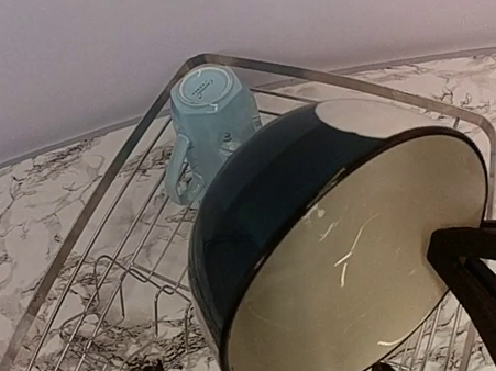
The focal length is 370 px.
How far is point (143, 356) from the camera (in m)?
0.324
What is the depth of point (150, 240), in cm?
38.8
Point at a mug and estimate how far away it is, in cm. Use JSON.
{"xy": [216, 117], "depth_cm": 29.2}
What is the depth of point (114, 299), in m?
0.357
